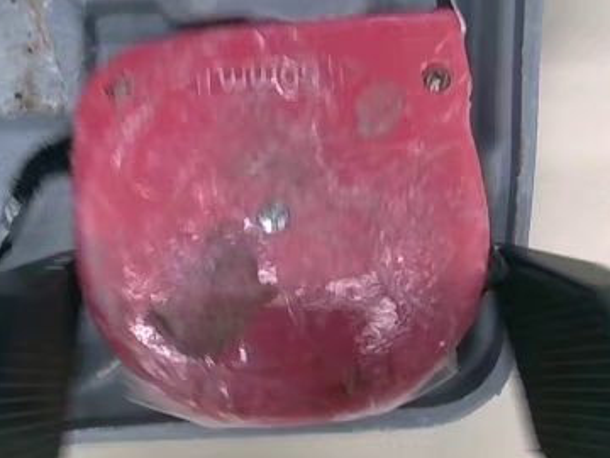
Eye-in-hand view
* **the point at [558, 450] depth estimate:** 88 millimeters
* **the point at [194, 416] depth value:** 91 millimeters
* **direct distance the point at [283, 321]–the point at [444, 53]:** 43 millimeters
